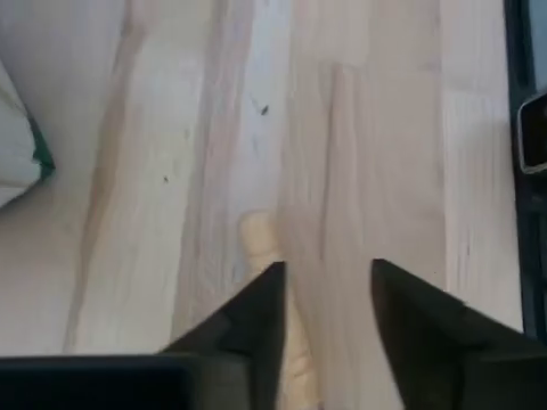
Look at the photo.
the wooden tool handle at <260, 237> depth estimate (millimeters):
187
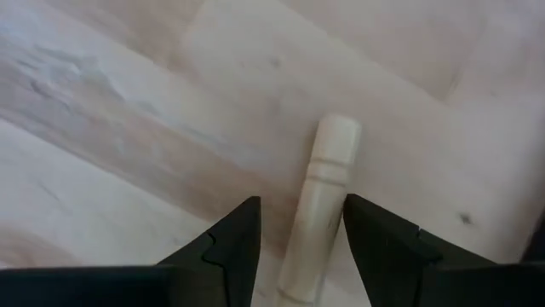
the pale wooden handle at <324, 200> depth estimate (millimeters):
99
